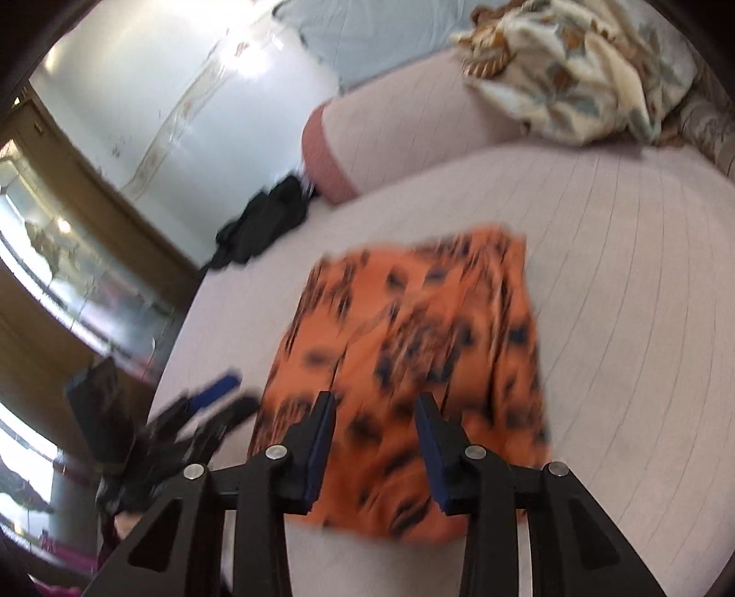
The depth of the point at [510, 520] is 4.5 centimeters.
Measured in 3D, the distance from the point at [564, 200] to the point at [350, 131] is 47.0 centimeters.
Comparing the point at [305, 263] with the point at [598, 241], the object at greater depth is the point at [305, 263].
